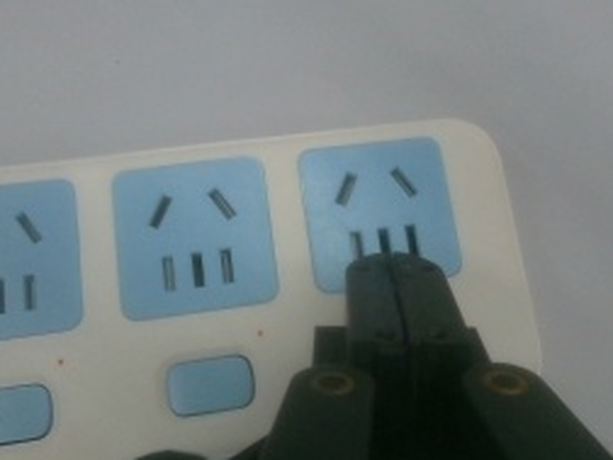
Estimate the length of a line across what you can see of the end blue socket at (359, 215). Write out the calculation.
Actual size ≈ 3.4 cm
Endpoints: (307, 224), (449, 200)
Size in the image = √((449 - 307)² + (224 - 200)²) = 144 px
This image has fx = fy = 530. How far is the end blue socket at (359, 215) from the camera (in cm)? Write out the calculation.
Distance = focal length × actual size / size in the image = 530 × 3.4 / 144 = 12.5 cm
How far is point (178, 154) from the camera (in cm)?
12.1
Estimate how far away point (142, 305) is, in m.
0.114
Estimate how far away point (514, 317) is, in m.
0.121
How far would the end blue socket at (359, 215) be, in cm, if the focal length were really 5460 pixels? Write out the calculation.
Distance = focal length × actual size / size in the image = 5460 × 3.4 / 144 = 128.9 cm
